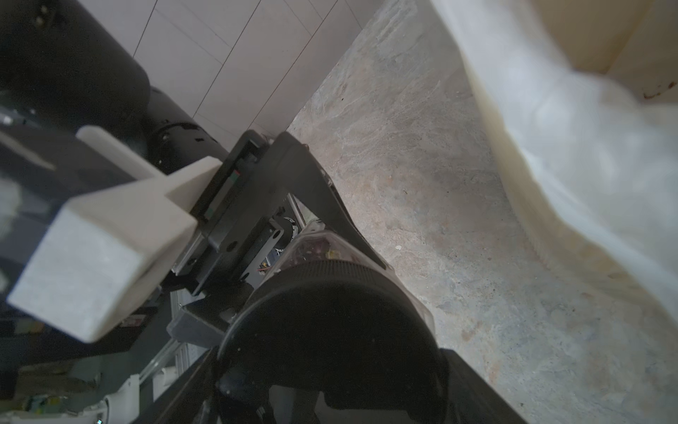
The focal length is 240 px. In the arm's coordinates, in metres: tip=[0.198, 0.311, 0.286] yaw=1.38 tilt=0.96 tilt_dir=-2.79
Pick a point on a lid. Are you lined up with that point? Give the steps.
Lid: pixel (330, 331)
Where the gripper would land, going straight down: (330, 360)
Offset right in the picture ≈ 0.012 m
Offset up in the picture ≈ 0.012 m
Picture right, in the arm's axes = (cos(yaw), sin(yaw)) = (cos(1.38), sin(1.38)) = (0.190, 0.982)
Picture up, in the arm's axes = (-sin(yaw), cos(yaw)) = (-0.982, 0.190)
Move = offset right × picture right + offset up × picture up = 0.012 × (0.190, 0.982) + 0.012 × (-0.982, 0.190) = (-0.010, 0.014) m
Goal = tip + move = (0.198, 0.311) + (-0.010, 0.014) = (0.188, 0.325) m
Length of the move = √((-0.010)² + 0.014²) = 0.017 m
Lined up (within 0.02 m)? 0.017 < 0.02, so yes
